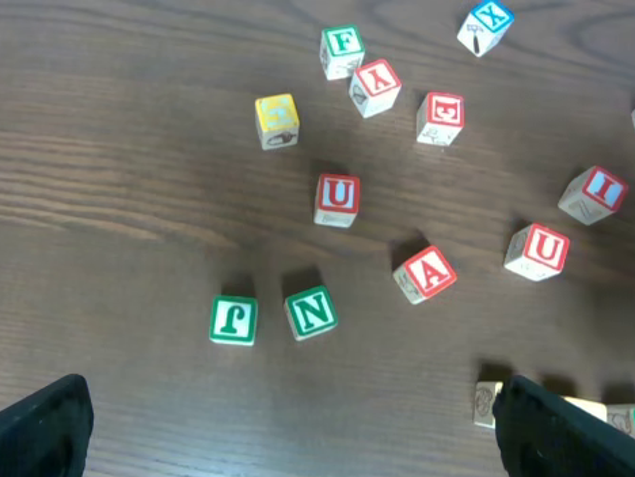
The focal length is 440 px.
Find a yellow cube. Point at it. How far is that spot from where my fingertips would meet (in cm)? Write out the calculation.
Where the fingertips would meet: pixel (284, 401), depth ≈ 9.5 cm
Yellow cube: pixel (274, 121), depth ≈ 34.8 cm
Forward = object depth - fingertip depth = 34.8 - 9.5 = 25.3 cm
Right of the fingertips ≈ -1.0 cm
Down from the fingertips ≈ -13.1 cm
Total distance = sqrt(forward^2 + right^2 + down^2) = sqrt(25.3^2 + (-1.0)^2 + (-13.1)^2) = 28.5 cm
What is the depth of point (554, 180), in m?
0.38
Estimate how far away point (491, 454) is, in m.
0.31
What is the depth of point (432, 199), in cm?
36.7
